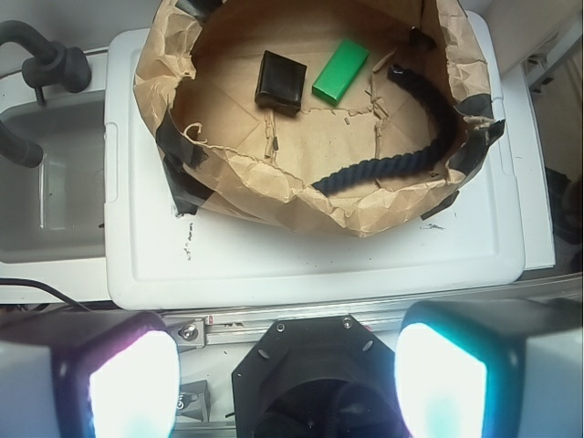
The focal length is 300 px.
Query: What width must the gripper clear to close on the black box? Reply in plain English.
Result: The real-world width of the black box is close to 4.2 centimeters.
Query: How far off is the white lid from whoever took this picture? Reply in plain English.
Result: The z-distance from the camera to the white lid is 28.9 centimeters.
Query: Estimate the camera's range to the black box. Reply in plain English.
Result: The estimated depth of the black box from the camera is 27.6 centimeters.
